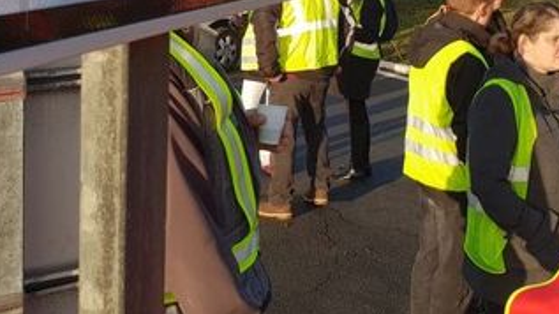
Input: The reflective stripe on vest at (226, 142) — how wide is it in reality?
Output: The reflective stripe on vest at (226, 142): about 5 centimeters.
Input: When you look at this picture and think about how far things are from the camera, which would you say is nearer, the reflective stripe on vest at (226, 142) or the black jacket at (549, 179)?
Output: The reflective stripe on vest sits closer.
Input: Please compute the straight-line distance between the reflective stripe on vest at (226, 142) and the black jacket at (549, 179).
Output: They're about 153 centimeters apart.
